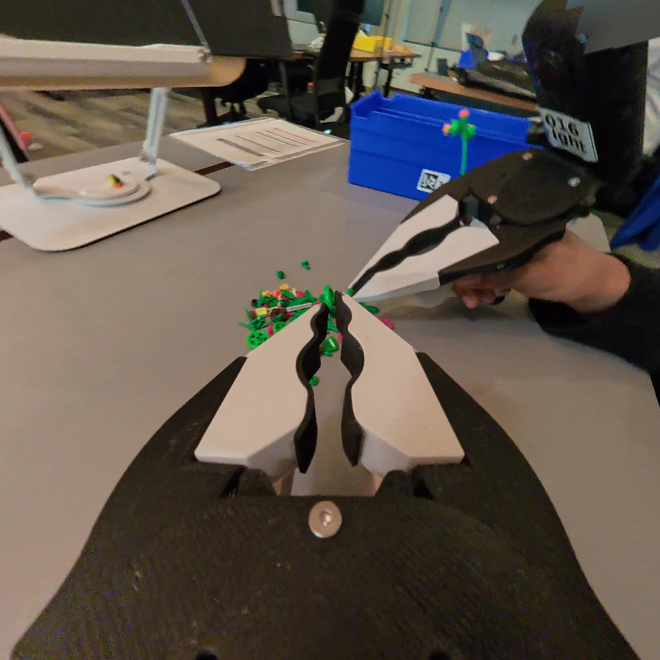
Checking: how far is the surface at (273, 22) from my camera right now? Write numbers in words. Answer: Thirty-two centimetres.
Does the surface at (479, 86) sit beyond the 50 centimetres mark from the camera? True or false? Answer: True.
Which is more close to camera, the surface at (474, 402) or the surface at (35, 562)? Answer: The surface at (474, 402).
